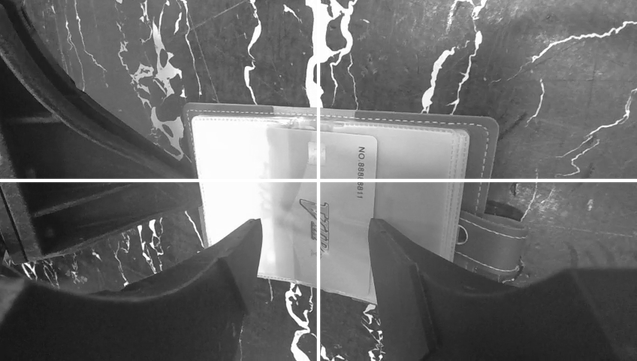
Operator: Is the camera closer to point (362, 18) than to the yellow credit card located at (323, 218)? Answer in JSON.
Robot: {"result": true}
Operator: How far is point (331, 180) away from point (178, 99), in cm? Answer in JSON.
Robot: {"result_cm": 10.8}
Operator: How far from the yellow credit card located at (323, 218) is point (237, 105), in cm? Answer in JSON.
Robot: {"result_cm": 7.6}
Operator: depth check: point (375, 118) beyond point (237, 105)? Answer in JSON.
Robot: {"result": false}
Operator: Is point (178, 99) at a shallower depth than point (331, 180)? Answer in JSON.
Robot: {"result": false}
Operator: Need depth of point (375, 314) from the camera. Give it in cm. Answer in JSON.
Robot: {"result_cm": 18.4}
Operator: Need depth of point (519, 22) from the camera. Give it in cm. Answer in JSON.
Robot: {"result_cm": 11.4}
